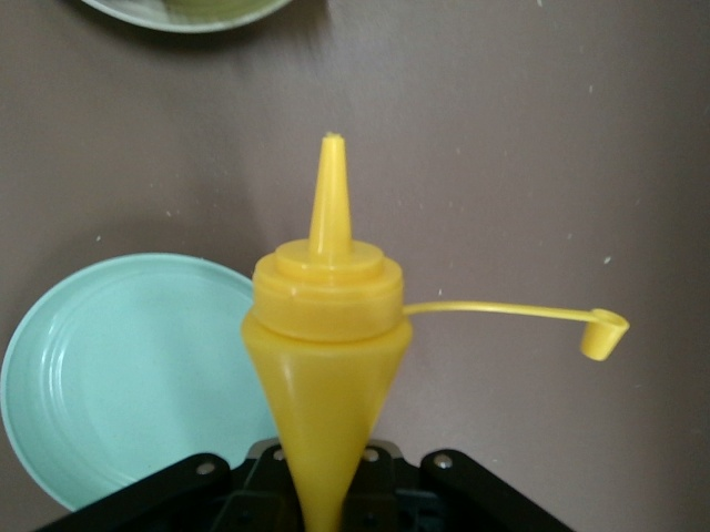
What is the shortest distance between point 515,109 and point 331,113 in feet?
0.40

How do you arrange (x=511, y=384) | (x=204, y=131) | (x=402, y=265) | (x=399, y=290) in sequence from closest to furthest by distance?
(x=399, y=290), (x=204, y=131), (x=402, y=265), (x=511, y=384)

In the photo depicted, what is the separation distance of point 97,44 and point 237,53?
81 mm

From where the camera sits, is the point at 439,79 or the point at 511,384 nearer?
the point at 439,79

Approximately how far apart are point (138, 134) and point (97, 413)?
188 mm

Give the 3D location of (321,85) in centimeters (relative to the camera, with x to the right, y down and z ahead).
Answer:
(-2.3, -11.4, 26.7)

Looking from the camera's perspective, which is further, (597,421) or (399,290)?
(597,421)

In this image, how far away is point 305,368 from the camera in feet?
0.37

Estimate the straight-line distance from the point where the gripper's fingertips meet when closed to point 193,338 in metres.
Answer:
0.16

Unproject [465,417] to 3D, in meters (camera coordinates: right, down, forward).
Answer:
(0.082, 0.114, 0.325)

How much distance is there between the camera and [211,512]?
0.09 metres

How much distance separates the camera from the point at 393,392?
314 millimetres

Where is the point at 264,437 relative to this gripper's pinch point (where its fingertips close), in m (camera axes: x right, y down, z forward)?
(-0.055, 0.061, 0.140)

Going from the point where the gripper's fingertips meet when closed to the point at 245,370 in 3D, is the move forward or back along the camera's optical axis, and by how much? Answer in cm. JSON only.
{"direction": "forward", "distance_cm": 12.9}

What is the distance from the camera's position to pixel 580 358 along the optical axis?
0.33 metres

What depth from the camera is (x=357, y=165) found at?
0.28 meters

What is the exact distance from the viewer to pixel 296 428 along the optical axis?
0.11 m

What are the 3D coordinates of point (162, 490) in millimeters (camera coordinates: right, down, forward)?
(-47, 54, 102)

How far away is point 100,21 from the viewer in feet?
0.81

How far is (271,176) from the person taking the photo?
27.4cm

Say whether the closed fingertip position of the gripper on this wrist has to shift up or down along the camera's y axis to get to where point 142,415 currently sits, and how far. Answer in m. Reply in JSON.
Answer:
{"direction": "down", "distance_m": 0.042}

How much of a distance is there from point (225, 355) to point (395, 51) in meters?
0.23

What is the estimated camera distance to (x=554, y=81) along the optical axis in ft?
0.92

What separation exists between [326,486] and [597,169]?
28.3 cm

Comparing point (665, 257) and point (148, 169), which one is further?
point (665, 257)

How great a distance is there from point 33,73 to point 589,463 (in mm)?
476

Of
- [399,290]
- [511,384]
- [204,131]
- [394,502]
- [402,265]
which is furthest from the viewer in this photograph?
[511,384]
